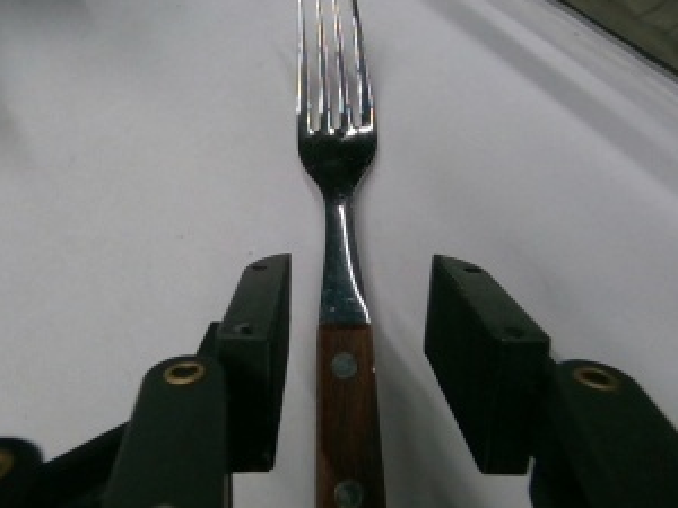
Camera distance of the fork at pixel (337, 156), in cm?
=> 14.4
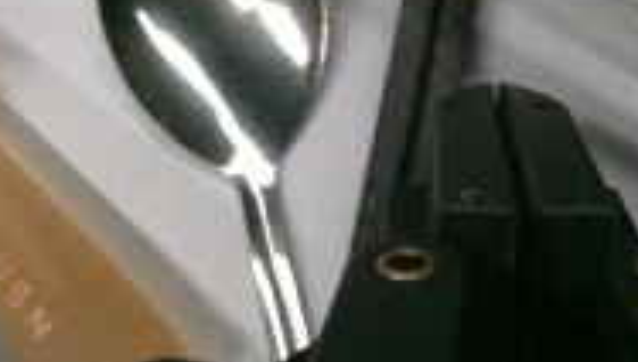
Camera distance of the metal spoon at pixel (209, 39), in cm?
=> 12.2
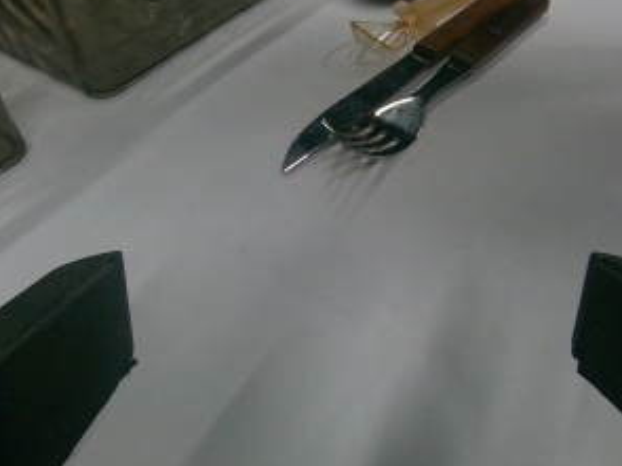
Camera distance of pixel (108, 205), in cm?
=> 16.7
